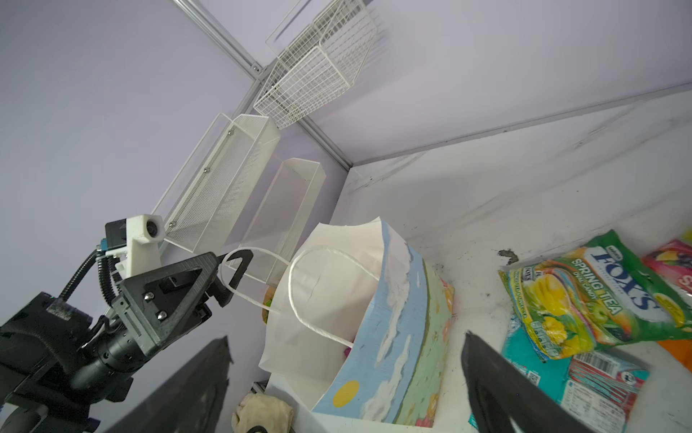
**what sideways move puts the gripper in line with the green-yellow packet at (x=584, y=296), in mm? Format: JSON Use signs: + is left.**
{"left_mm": -303}

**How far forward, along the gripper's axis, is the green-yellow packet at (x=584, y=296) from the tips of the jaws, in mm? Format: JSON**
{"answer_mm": 167}

